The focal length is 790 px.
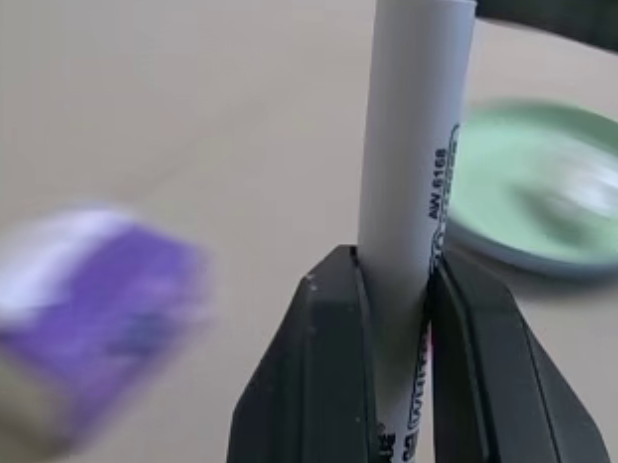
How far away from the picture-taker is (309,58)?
0.81m

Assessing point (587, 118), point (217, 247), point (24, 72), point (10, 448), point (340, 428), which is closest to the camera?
point (340, 428)

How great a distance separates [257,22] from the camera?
872 mm

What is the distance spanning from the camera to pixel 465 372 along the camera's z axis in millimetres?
95

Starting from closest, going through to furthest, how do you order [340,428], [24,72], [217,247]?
[340,428], [217,247], [24,72]

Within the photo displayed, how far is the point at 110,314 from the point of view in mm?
418

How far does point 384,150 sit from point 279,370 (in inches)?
1.41

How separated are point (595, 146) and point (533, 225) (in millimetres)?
106

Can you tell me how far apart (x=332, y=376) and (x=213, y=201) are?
20.55 inches

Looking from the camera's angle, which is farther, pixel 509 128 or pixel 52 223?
pixel 509 128

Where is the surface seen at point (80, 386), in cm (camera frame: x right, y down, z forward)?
(-11.7, 7.9, 40.1)

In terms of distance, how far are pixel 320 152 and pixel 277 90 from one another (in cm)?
11.9

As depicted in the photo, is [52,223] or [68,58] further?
[68,58]

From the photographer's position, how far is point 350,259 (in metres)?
0.12

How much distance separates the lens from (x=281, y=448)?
0.08 meters

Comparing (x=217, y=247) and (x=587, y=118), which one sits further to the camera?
(x=587, y=118)

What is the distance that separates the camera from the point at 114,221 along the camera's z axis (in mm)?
468

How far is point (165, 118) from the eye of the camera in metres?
0.70

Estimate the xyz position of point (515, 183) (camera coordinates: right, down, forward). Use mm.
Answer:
(162, -37, 611)

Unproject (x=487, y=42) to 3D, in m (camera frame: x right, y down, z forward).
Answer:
(0.192, -0.203, 0.840)

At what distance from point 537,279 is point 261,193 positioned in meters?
0.22

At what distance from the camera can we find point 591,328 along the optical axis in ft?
1.64

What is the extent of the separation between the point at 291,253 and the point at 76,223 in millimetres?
160
